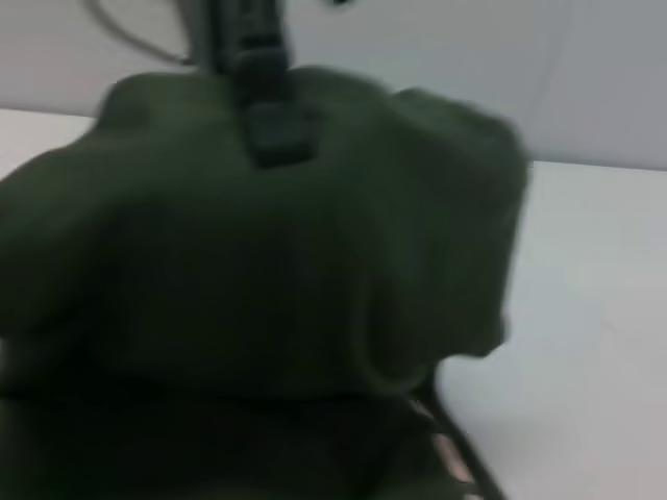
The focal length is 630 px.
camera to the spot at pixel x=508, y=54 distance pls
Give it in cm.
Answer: about 88.4 cm
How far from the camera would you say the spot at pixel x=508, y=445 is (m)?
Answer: about 0.356 m
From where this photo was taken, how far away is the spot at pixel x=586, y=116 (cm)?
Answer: about 97.8 cm
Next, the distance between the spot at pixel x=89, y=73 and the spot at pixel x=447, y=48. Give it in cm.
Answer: about 45.4 cm
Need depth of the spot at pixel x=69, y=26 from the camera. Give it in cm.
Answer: about 70.3 cm
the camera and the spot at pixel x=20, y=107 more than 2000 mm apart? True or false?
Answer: false
